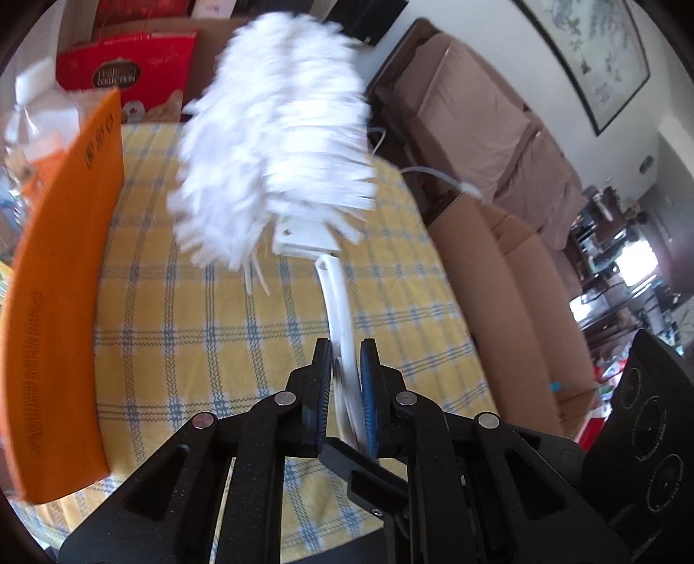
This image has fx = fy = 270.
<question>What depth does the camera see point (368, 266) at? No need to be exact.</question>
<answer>25 centimetres</answer>
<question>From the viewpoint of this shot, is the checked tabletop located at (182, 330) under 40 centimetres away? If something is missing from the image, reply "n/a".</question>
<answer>Yes</answer>
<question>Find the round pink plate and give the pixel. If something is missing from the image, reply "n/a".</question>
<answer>n/a</answer>
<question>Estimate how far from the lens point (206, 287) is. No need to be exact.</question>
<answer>17 centimetres</answer>
